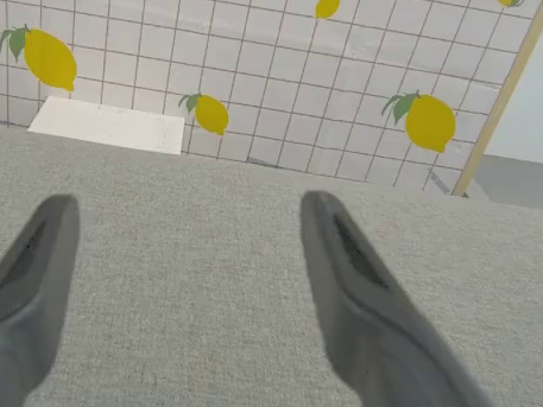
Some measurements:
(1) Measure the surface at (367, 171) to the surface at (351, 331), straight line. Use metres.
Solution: approx. 0.883 metres
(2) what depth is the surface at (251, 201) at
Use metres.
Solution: approx. 0.358 metres
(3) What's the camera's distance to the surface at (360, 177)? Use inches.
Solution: approx. 37.8 inches
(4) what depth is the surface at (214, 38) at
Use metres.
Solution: approx. 0.813 metres
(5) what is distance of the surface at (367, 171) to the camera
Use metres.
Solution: approx. 0.956 metres
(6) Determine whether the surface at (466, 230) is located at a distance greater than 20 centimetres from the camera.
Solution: yes
